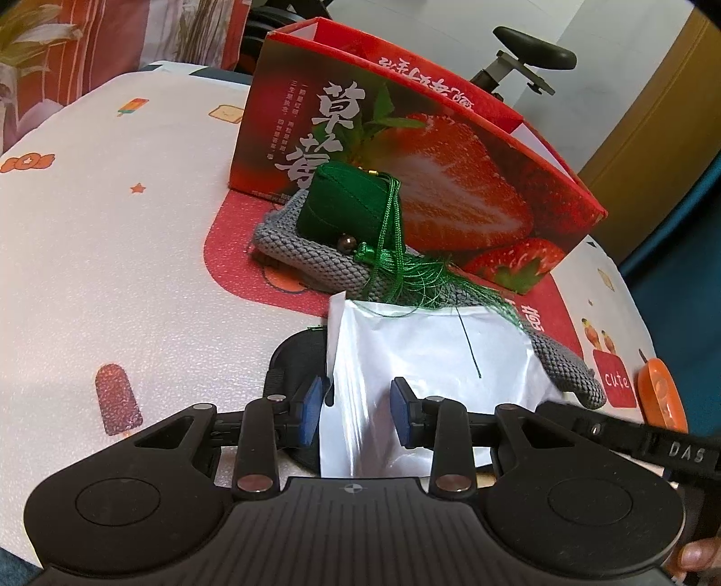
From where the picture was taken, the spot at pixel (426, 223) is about 256 mm away.
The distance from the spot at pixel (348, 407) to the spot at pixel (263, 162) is 176 mm.
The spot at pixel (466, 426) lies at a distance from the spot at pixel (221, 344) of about 132 mm.
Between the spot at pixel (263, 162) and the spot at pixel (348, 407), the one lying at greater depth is the spot at pixel (263, 162).
